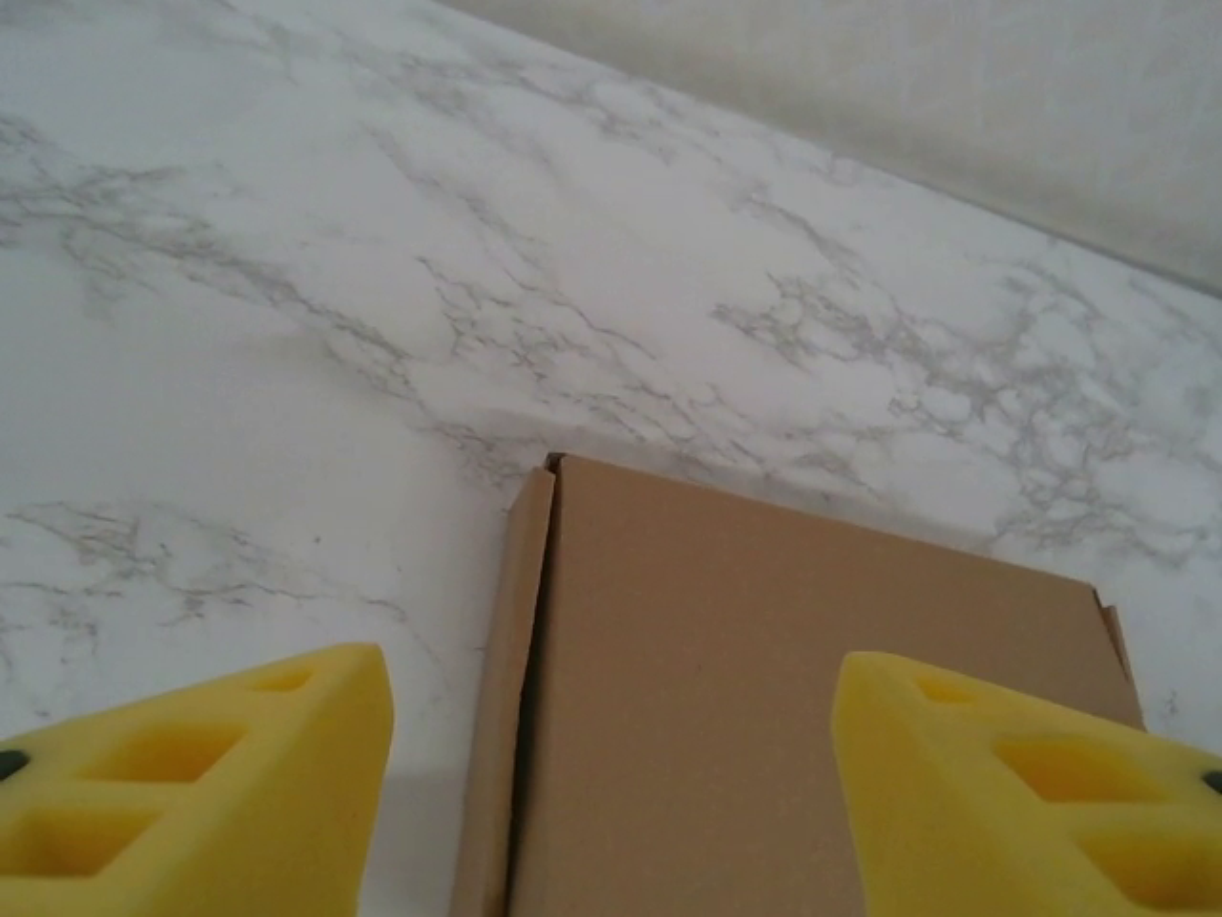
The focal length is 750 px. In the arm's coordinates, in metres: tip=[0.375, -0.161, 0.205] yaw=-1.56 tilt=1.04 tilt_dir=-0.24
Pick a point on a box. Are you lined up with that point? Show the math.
Box: at (676, 621)
Going straight down, the gripper lands at: (398, 780)
Offset right in the picture ≈ 0.080 m
Offset up in the picture ≈ 0.051 m
Picture right, in the arm's axes = (cos(yaw), sin(yaw)) = (cos(-1.56), sin(-1.56)) = (0.011, -1.000)
Picture up, in the arm's axes = (-sin(yaw), cos(yaw)) = (1.000, 0.011)
Move = offset right × picture right + offset up × picture up = 0.080 × (0.011, -1.000) + 0.051 × (1.000, 0.011) = (0.052, -0.079) m
Target = tip + move = (0.375, -0.161) + (0.052, -0.079) = (0.427, -0.240) m
Distance to move = √(0.052² + (-0.079)²) = 0.095 m
Lined up (within 0.02 m)? 0.095 ≥ 0.02, so no
